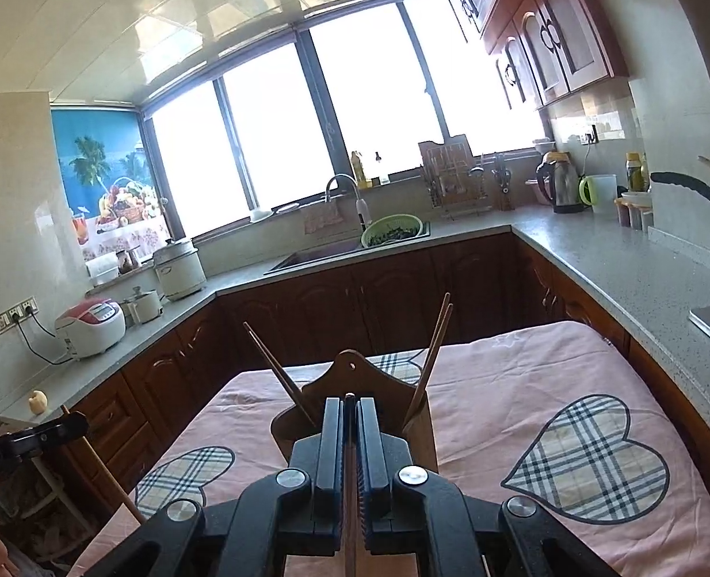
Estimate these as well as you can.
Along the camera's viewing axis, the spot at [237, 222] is 8 ft out.
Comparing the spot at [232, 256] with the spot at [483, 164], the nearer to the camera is the spot at [483, 164].
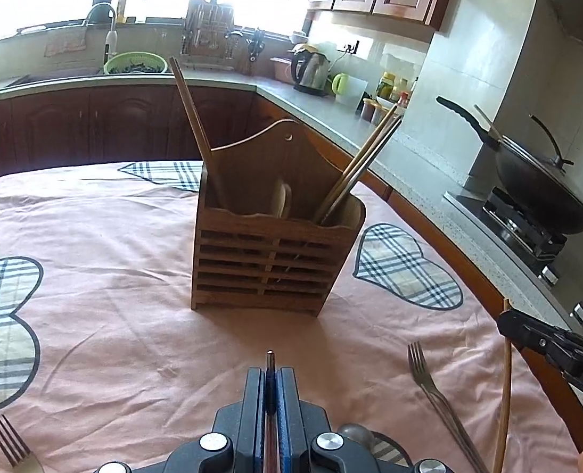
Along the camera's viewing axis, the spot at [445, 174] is 3 ft out.
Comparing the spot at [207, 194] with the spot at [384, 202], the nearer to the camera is the spot at [207, 194].
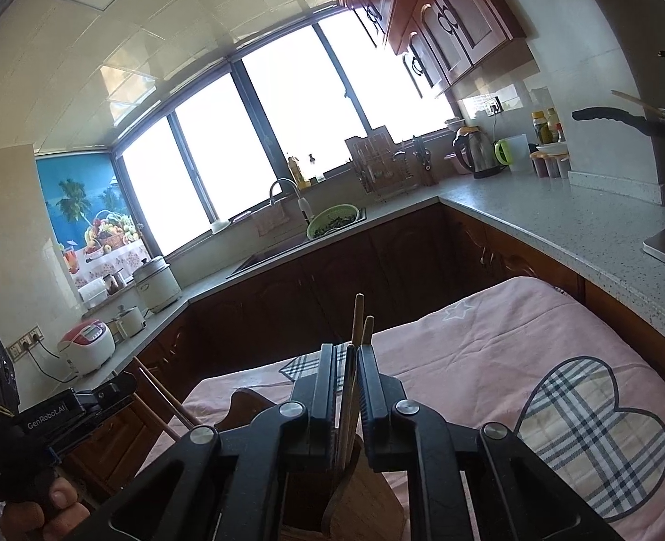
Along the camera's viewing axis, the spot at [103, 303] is 5 ft out.
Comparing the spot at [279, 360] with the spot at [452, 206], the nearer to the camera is the spot at [452, 206].
